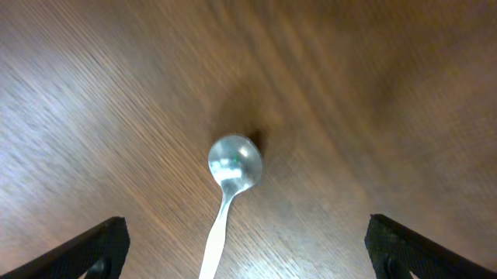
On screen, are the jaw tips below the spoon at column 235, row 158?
Yes.
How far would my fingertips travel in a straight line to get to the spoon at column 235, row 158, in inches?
1.3 inches.
